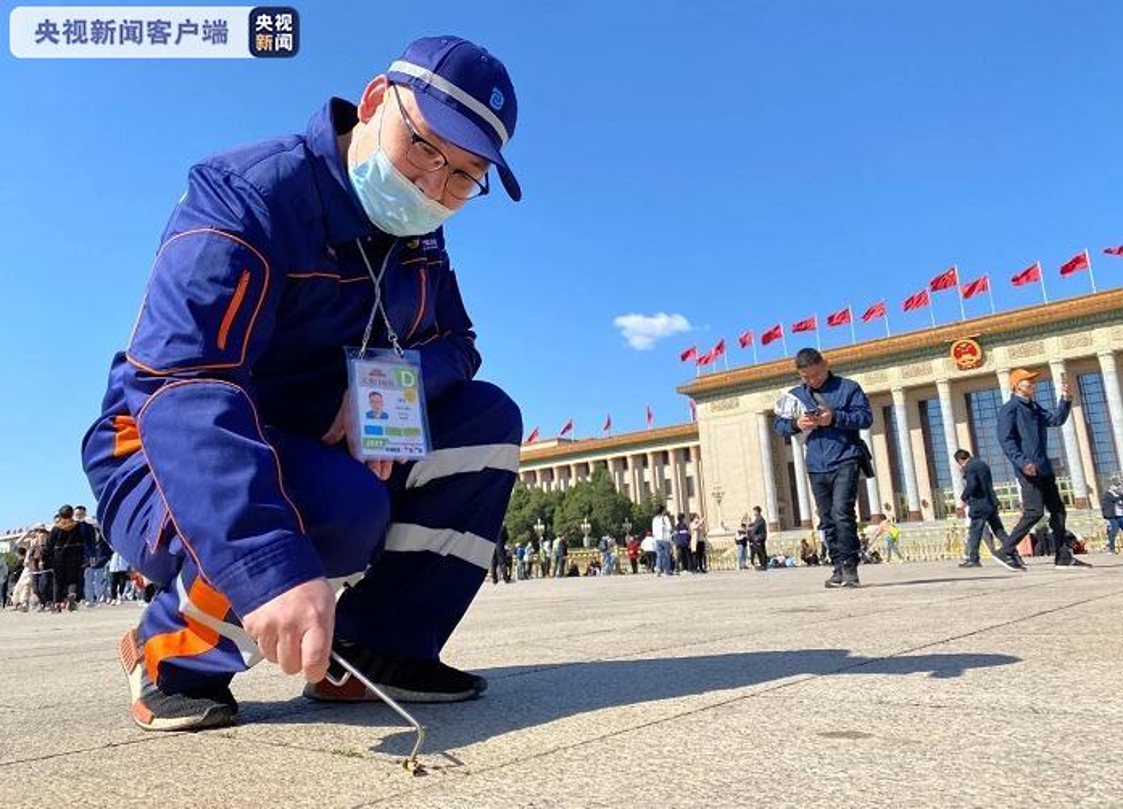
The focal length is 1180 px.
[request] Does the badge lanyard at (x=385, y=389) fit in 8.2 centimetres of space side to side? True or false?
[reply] false
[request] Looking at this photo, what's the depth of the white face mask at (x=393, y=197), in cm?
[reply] 167.9 centimetres
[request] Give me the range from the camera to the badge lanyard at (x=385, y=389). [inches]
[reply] 66.2 inches
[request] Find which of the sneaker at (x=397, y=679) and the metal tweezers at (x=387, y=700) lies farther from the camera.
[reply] the sneaker
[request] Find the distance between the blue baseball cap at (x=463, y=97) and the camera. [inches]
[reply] 64.3 inches
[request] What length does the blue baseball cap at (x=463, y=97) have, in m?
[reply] 0.262 metres
